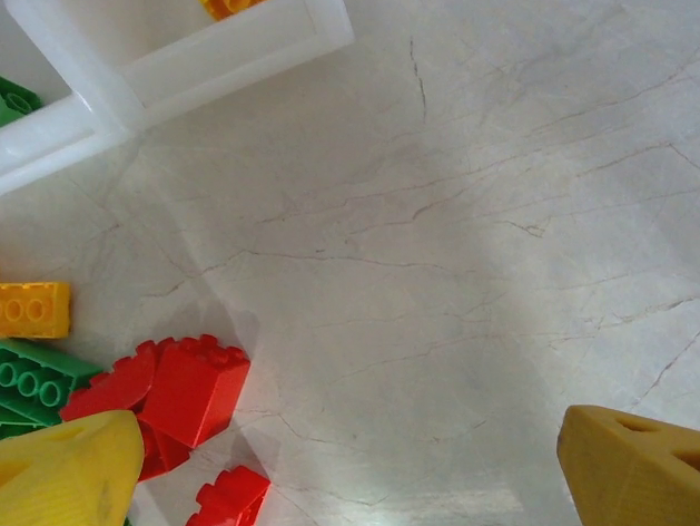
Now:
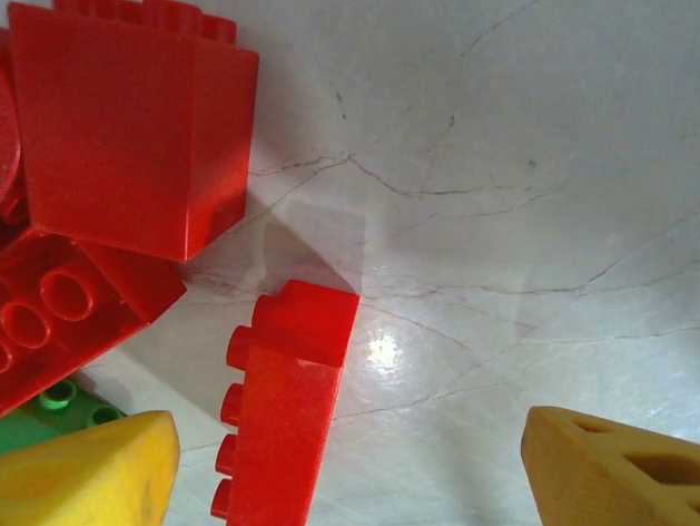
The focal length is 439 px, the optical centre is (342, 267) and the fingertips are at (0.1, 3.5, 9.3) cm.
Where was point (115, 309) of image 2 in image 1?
[155, 459]
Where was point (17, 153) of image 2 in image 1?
[149, 386]
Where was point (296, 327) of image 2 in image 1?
[230, 489]
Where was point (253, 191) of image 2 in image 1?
[235, 418]
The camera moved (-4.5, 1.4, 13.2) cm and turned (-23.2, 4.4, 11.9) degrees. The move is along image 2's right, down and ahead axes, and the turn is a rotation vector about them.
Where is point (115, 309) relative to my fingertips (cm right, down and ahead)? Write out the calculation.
Same point in image 1: (155, 459)
Lens distortion: small
Without the rotation = (155, 459) rotated by (23.2, -4.4, -11.9) degrees = (158, 309)
Shift in x = 158 - 115 = 43 px
Pixels from centre = 158 - 342 = -184 px
Depth = (focal length · move right - pixels from centre · move ahead) / shift = (439 · (-4.5) - (-184) · 13.2) / 43 = (-1975.5 - (-2428.8)) / 43 = 453.3 / 43 = 10.5 cm
Right of the camera = (x - centre x) · depth / focal length = (115 - 342) · 10.5 / 439 = -5.4 cm
Down from the camera = (y - centre y) · depth / focal length = (309 - 267) · 10.5 / 439 = 1.0 cm
From the fingertips = (right, down, depth) - fingertips = (-5.4, 1.0, 10.5) - (0.1, 3.5, 9.3) = (-5.5, -2.5, 1.2) cm
Is that point where the fingertips would close? no
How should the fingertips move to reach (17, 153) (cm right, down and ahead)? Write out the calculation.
Same point in image 1: (149, 386)
Lens distortion: small
Without the rotation = (149, 386) rotated by (23.2, -4.4, -11.9) degrees = (127, 248)
Shift in x = 127 - 17 = 110 px
Pixels from centre = 127 - 342 = -215 px
Depth = (focal length · move right - pixels from centre · move ahead) / shift = (439 · (-4.5) - (-215) · 13.2) / 110 = (-1975.5 - (-2838)) / 110 = 862.5 / 110 = 7.8 cm
Right of the camera = (x - centre x) · depth / focal length = (17 - 342) · 7.8 / 439 = -5.8 cm
Down from the camera = (y - centre y) · depth / focal length = (153 - 267) · 7.8 / 439 = -2.0 cm
From the fingertips = (right, down, depth) - fingertips = (-5.8, -2.0, 7.8) - (0.1, 3.5, 9.3) = (-5.9, -5.5, -1.5) cm
Is that point where the fingertips would close? no
